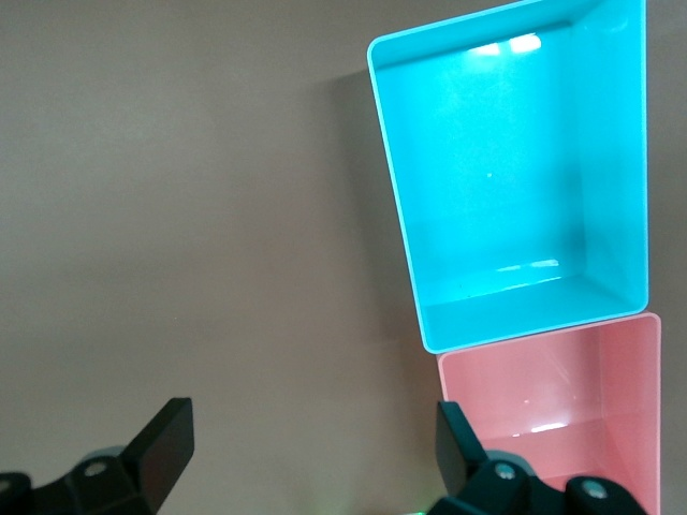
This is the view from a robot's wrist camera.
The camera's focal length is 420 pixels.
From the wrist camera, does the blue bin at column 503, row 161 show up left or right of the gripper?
I'd say right.

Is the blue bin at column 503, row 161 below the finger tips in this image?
No.

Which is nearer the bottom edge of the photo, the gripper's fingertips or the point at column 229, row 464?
The point at column 229, row 464 is closer to the bottom edge than the gripper's fingertips.

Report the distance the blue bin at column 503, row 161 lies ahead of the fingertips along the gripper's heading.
Roughly 348 mm.

